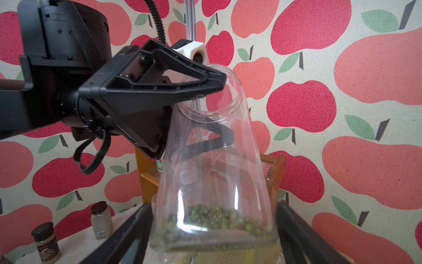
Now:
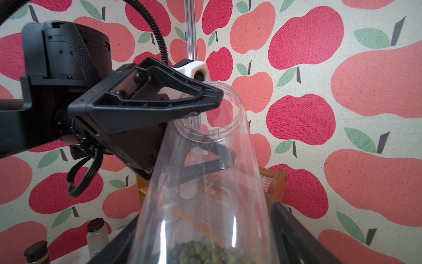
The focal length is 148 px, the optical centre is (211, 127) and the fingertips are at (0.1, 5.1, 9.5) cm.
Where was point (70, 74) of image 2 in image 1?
[70, 54]
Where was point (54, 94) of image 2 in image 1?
[54, 75]
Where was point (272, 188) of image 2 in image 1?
[271, 173]
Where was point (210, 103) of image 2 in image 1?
[216, 86]
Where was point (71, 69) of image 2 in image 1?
[71, 50]
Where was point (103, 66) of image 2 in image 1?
[103, 48]
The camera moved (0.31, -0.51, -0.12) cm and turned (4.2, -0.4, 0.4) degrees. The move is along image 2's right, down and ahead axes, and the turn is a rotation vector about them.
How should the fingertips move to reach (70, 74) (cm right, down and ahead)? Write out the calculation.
Match in image 1: (70, 54)
Lens distortion: small
With the camera's turn undone = (70, 54) rotated by (-4.2, 0.4, -0.4) degrees = (76, 68)
Shift in x = 76 - 70 = 6 px, too small to triangulate
Estimated depth ≈ 13.5 cm
Right of the camera ≈ -13.0 cm
Down from the camera ≈ -4.6 cm
Offset = (right, down, depth) - fingertips = (-13.0, -4.6, 13.5) - (0.1, 5.1, 9.5) = (-13.1, -9.7, 4.0) cm
Between the fingers? no
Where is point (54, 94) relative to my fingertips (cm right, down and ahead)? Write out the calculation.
Match in image 1: (54, 75)
Lens distortion: small
With the camera's turn undone = (54, 75) rotated by (-4.2, 0.4, -0.4) degrees = (59, 88)
Shift in y = 88 - 94 = -6 px, too small to triangulate
Estimated depth ≈ 14.3 cm
Right of the camera ≈ -15.3 cm
Down from the camera ≈ -3.0 cm
Offset = (right, down, depth) - fingertips = (-15.3, -3.0, 14.3) - (0.1, 5.1, 9.5) = (-15.4, -8.1, 4.8) cm
Between the fingers? no
